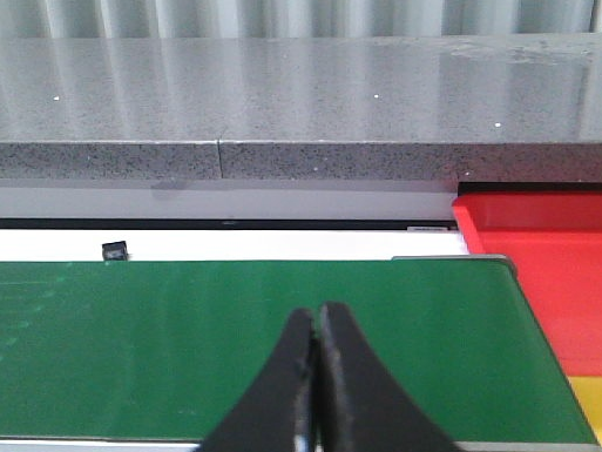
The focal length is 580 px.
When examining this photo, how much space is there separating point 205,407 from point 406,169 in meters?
0.316

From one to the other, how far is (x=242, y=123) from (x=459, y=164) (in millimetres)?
214

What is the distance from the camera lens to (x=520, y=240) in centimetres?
53.4

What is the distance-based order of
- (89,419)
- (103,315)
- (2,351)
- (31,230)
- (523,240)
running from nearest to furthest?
1. (89,419)
2. (2,351)
3. (103,315)
4. (523,240)
5. (31,230)

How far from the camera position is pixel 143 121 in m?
0.591

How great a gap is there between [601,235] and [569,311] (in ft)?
0.451

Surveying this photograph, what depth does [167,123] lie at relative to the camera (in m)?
0.581

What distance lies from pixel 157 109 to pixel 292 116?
0.499ft

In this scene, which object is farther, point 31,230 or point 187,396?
point 31,230

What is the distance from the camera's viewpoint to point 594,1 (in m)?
0.939

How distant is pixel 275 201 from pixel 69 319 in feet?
0.866

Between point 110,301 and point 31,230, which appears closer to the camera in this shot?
point 110,301

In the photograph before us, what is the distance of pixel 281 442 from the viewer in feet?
0.237

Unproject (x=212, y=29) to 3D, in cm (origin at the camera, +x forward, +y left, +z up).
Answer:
(106.2, 16.4, 36.4)

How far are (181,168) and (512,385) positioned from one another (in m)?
0.363

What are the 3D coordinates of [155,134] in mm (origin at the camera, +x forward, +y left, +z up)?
(552, 139, 87)

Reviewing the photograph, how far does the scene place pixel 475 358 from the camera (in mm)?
292

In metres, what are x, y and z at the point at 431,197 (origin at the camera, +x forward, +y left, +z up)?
(0.548, -0.124, 0.027)

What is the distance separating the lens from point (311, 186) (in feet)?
1.812

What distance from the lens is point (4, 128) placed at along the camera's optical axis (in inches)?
22.95

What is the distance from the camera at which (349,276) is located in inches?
14.33

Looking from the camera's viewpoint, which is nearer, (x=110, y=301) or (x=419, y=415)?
(x=419, y=415)

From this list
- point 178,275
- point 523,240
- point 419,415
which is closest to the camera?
point 419,415
